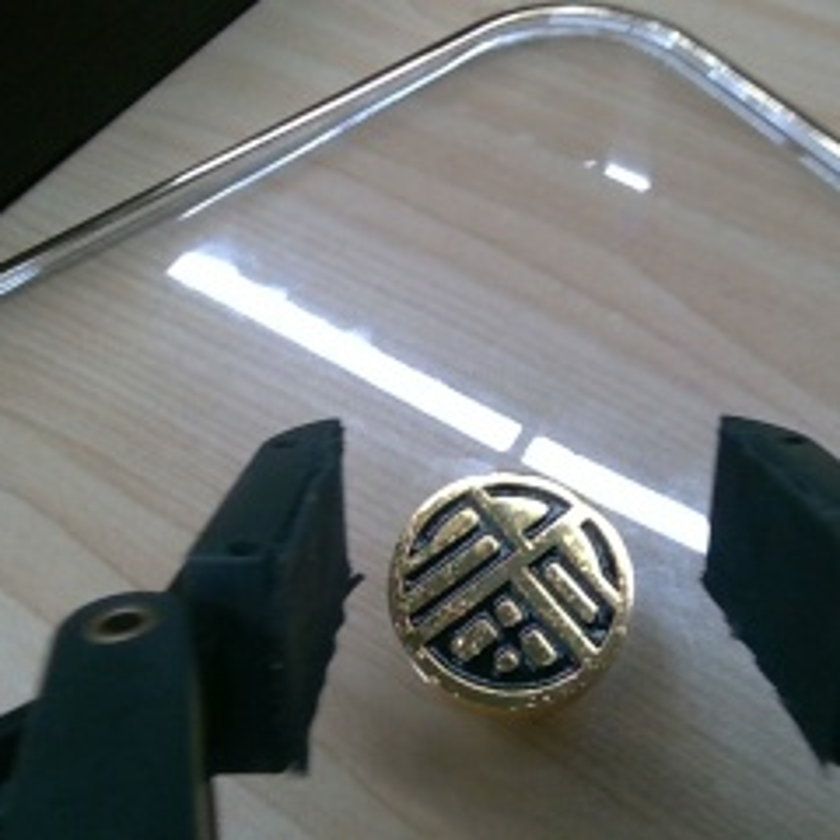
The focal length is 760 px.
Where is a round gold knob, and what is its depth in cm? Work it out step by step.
Pixel: (512, 589)
Edge pixels: (393, 557), (625, 623)
Size in the image = sqrt((625 - 393)^2 + (623 - 557)^2) = 241 px
Actual size: about 3.6 cm
Depth = focal length * actual size / size in the image = 760 * 3.6 / 241 = 11.4 cm
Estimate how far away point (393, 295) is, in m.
0.162
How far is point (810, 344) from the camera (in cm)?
15.3
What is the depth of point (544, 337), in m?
0.156
